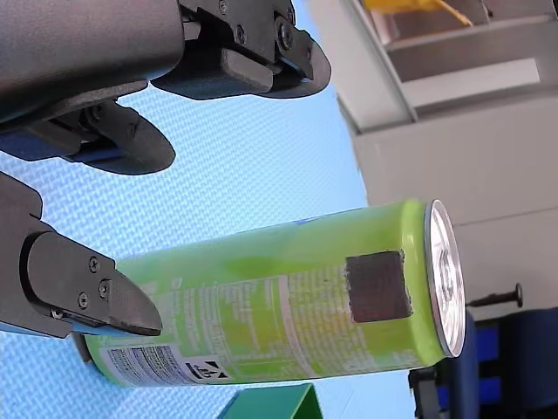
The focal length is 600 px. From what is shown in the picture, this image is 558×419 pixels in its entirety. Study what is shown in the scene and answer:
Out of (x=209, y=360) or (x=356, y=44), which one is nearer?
(x=209, y=360)

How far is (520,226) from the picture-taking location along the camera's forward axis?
221.5cm

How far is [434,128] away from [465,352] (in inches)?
36.48

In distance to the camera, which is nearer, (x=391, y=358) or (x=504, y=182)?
(x=391, y=358)

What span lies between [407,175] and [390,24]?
665 millimetres

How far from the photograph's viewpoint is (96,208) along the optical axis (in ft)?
0.81

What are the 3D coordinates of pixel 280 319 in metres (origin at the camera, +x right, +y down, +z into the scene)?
(0.014, 0.025, 0.180)

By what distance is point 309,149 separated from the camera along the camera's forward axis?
502mm

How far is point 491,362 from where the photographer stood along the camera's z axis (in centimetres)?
225.7

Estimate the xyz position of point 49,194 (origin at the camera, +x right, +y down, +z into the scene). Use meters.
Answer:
(-0.074, -0.018, 0.224)

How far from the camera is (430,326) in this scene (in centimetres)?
16.1

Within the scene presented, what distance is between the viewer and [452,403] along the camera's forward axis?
1.95 m

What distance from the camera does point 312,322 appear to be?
175mm

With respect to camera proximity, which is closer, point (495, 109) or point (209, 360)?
point (209, 360)

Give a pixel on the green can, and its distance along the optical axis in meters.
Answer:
[288, 301], 0.178 meters

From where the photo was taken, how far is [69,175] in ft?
0.77

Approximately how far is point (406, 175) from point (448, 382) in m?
0.90

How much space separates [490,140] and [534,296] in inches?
28.08
